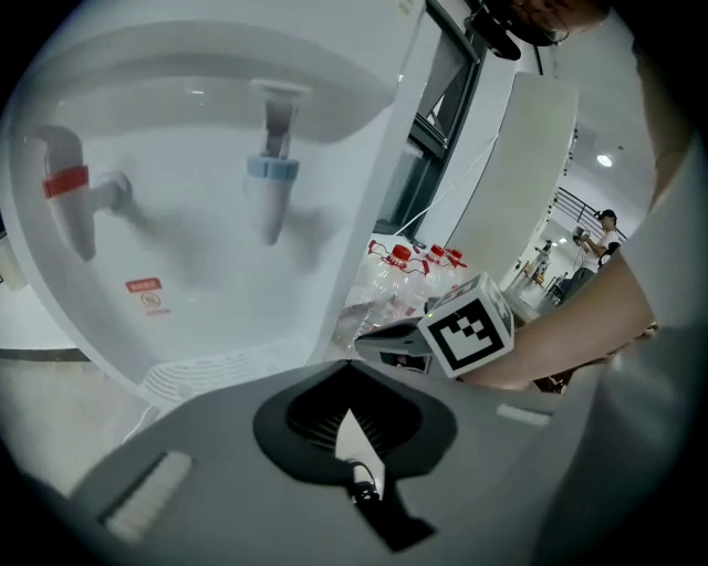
### Let me know the depth of the point at (264, 166). Roughly is fine.
74 mm.

### Let me know the depth of the point at (252, 165). Roughly is fine.
73 mm.

### Let me know the depth of the drip grille near (209, 369). Roughly is fine.
163 mm.

### Let me know the depth of the point at (235, 377). Roughly is fine.
175 mm.

### Let me know the depth of the point at (386, 358). Roughly is fine.
195 mm.

### Let me know the depth of the point at (433, 369). Roughly is fine.
152 mm.

